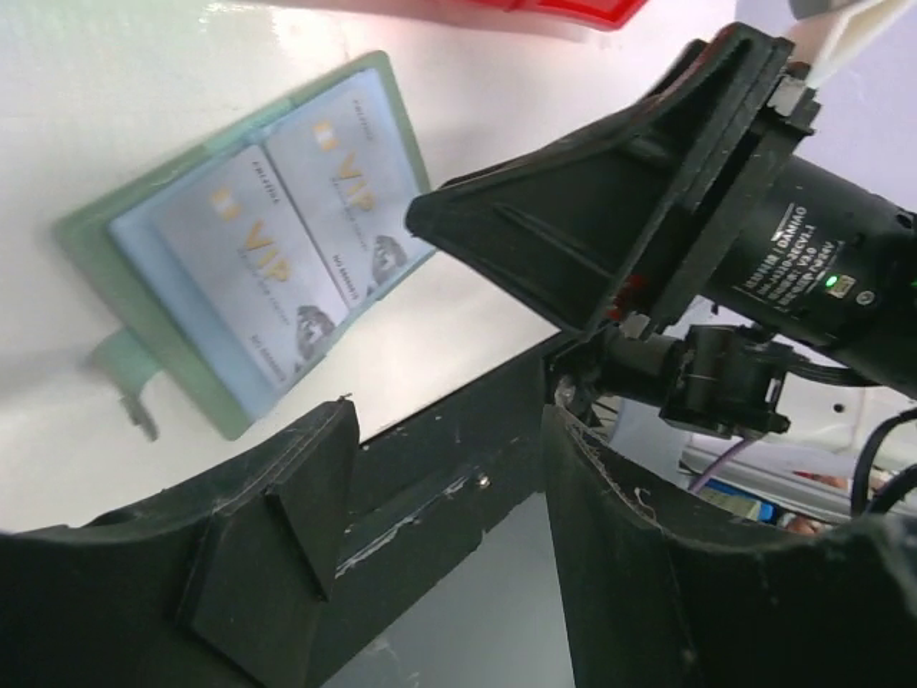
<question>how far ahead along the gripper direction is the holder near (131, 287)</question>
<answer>5.9 cm.</answer>
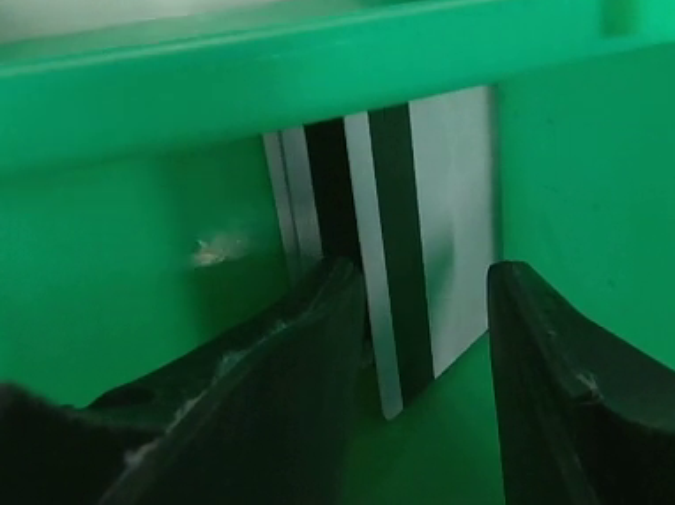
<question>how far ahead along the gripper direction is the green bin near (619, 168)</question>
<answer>1.0 cm.</answer>
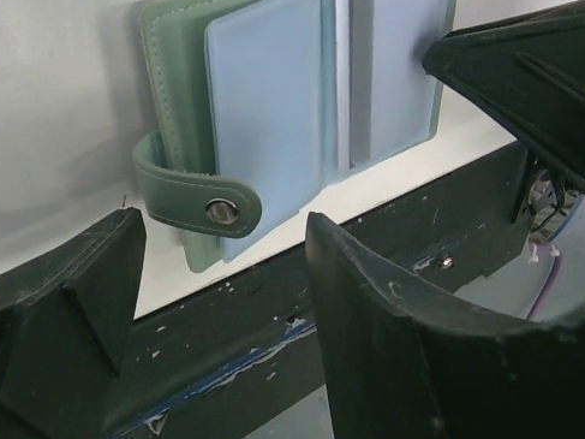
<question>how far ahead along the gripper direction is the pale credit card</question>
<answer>8.2 cm.</answer>
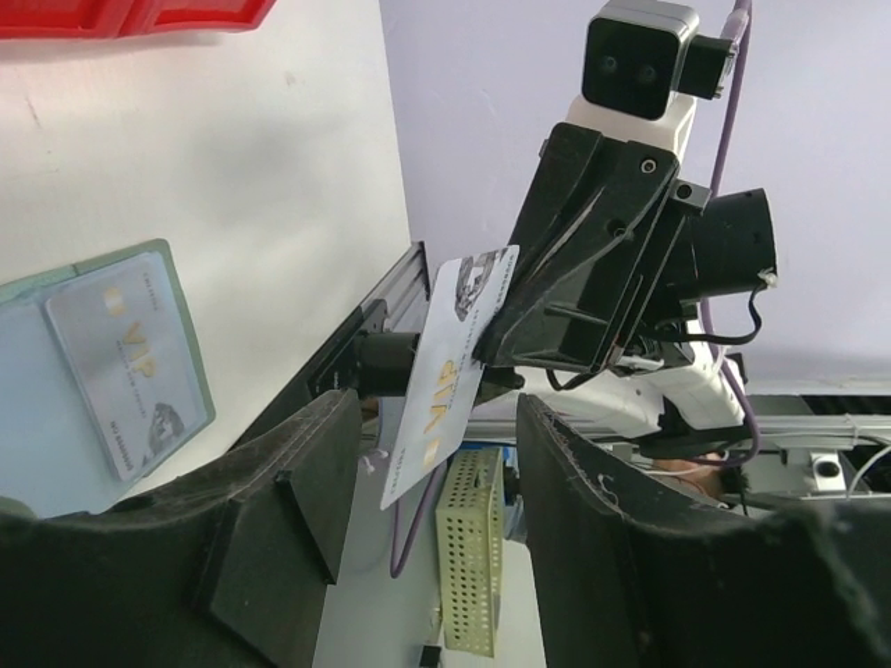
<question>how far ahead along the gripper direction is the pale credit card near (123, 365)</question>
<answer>5.6 cm.</answer>
